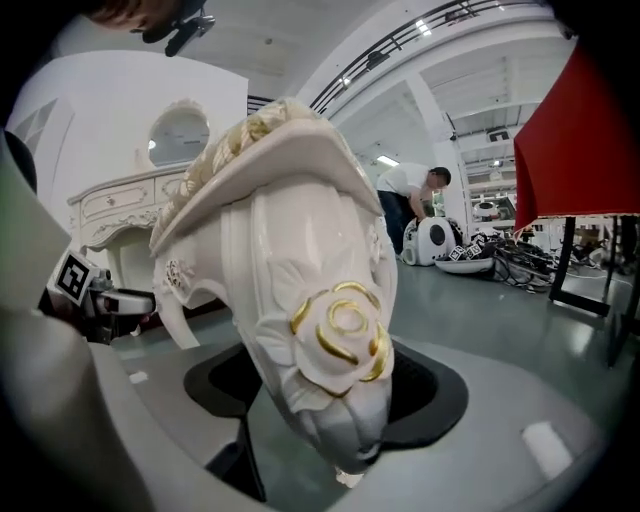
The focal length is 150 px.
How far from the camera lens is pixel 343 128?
7.724 feet

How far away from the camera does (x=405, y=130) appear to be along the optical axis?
2.47m

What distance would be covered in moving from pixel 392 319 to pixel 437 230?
96.1 centimetres

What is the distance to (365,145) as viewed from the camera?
3232 millimetres

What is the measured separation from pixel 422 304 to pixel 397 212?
1.08 m

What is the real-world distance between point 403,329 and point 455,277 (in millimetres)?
639

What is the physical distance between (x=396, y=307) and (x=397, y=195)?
121.5 cm

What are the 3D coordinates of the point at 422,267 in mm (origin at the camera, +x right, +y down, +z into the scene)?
(844, 83, 1109)

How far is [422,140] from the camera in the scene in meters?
2.69

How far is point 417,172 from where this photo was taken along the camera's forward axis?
116.4 centimetres

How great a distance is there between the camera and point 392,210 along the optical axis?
1.40 meters

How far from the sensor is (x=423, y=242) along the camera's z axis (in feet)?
3.50

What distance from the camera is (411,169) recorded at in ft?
3.89

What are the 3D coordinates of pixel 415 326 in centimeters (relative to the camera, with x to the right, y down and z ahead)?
(33.2, 24.1, 45.0)

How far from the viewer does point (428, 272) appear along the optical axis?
3.156 ft

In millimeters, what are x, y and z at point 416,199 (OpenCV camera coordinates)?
(885, -534, 1204)
